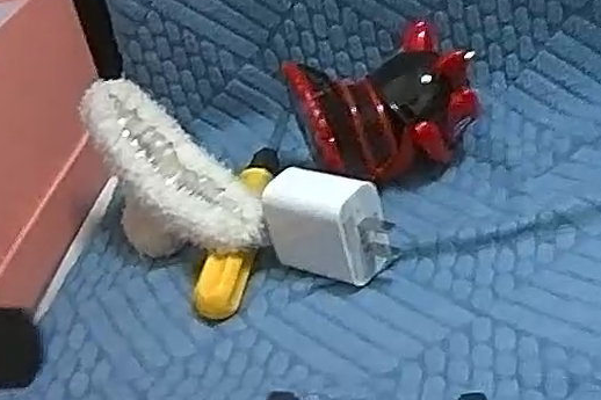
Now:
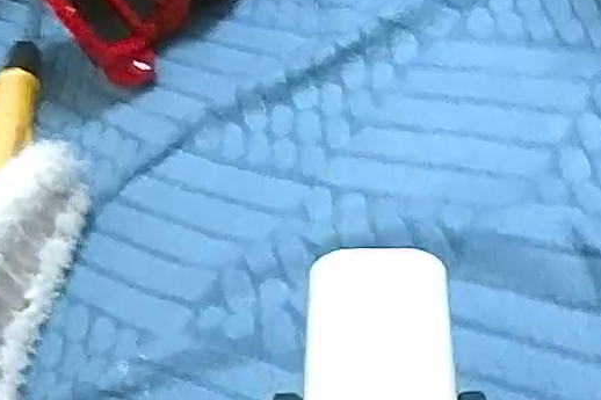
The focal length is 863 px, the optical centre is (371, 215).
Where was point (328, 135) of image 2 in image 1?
[497, 284]
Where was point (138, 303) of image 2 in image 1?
[329, 359]
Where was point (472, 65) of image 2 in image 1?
out of view
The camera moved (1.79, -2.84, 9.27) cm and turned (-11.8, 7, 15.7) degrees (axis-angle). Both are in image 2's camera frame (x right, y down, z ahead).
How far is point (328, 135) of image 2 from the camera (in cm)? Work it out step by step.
In image 1: (497, 284)
Lens distortion: small
Corrected for the turn = (497, 284) rotated by (11.8, -7, -15.7) degrees = (382, 85)
Disparity in x = 382 - 328 = 54 px
Pixels from centre = 382 - 371 = 11 px
Depth = (focal length * move right - pixels from centre * move ahead) / disparity = (863 * 1.79 - 11 * 9.27) / 54 = (1544.77 - 101.97) / 54 = 1442.8 / 54 = 26.7 cm
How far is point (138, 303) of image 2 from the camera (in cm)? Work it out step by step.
In image 1: (329, 359)
Lens distortion: too large to triangulate
Depth ~ 24.4 cm
